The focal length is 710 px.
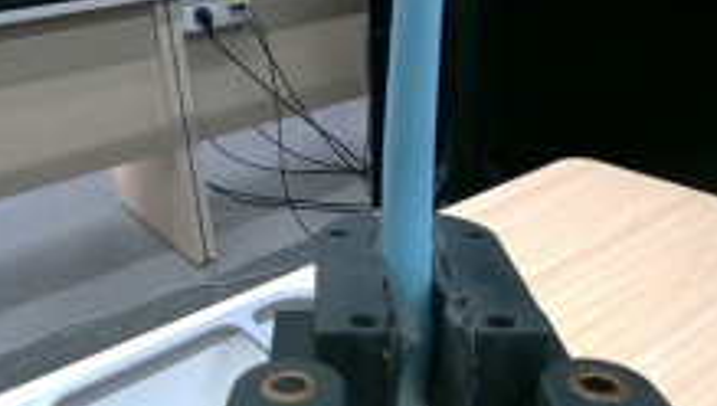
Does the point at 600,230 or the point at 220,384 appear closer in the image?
the point at 220,384

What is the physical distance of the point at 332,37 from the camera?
1727 mm

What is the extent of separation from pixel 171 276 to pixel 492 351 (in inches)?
68.03

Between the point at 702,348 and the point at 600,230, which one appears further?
the point at 600,230

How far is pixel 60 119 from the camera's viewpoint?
4.735 feet

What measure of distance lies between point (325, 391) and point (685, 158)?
1239mm

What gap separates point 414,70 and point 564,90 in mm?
1323

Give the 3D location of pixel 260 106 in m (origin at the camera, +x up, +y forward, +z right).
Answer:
(0.231, 1.702, -0.236)

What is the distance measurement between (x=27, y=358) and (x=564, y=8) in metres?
1.273

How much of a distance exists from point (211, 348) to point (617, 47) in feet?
3.684

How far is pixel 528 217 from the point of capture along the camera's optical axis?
566 mm

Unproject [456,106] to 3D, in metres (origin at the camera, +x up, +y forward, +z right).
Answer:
(0.198, 1.472, 0.201)

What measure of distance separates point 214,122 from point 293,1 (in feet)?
1.087

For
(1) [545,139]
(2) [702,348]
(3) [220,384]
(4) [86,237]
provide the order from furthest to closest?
(4) [86,237] → (1) [545,139] → (2) [702,348] → (3) [220,384]

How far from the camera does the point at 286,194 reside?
2034 millimetres

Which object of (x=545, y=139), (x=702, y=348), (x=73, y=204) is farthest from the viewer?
(x=73, y=204)

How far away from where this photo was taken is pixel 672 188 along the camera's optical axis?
598 millimetres

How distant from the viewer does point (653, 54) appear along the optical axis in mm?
1171

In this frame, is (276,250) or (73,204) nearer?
(276,250)

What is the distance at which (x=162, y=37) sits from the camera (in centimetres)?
149.0

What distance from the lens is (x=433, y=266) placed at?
3.78 inches

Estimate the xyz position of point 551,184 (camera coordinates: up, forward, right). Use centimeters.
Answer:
(1.5, 61.8, 16.7)

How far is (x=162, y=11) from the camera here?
1465 mm
